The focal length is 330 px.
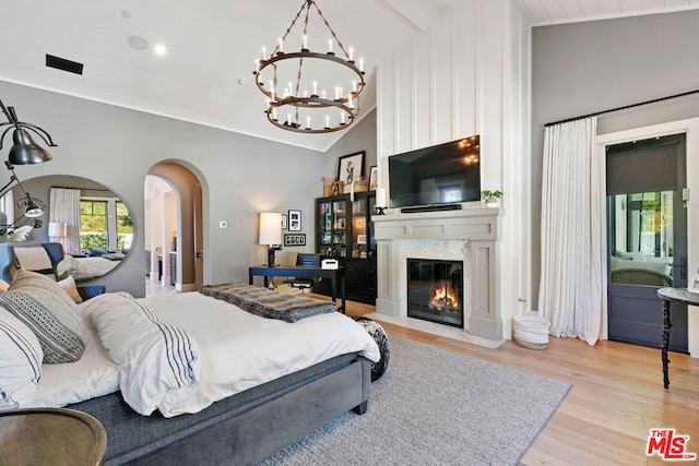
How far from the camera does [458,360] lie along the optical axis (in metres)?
3.05

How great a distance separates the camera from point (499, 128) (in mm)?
3664

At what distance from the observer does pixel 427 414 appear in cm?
218

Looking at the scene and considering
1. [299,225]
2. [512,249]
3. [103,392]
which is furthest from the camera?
[299,225]

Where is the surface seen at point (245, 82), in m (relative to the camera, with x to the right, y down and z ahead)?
(-1.44, -2.08, 4.58)

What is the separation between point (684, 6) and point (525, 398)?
384cm

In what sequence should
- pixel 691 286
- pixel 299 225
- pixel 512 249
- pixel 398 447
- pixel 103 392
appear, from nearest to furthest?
pixel 103 392, pixel 398 447, pixel 691 286, pixel 512 249, pixel 299 225

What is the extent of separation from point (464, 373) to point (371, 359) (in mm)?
1031

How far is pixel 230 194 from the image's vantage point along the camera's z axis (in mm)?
5363

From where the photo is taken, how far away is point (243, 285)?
3.09m

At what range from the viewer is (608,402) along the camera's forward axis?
2330 mm

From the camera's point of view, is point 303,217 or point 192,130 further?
point 303,217

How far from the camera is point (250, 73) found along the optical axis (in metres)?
4.45

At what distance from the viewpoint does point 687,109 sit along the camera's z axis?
308 cm

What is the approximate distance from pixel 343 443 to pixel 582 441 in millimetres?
1380

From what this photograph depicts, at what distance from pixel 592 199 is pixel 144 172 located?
17.9ft

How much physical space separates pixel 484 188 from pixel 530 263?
1.09 metres

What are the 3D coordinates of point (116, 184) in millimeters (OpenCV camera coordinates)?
(-3006, -620, 4281)

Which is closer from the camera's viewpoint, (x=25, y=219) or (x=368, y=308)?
(x=25, y=219)

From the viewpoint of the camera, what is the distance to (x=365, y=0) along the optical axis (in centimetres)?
373

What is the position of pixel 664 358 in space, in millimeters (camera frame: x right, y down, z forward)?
(2372, 946, 2500)

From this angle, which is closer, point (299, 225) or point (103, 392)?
point (103, 392)

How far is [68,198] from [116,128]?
1.05 meters
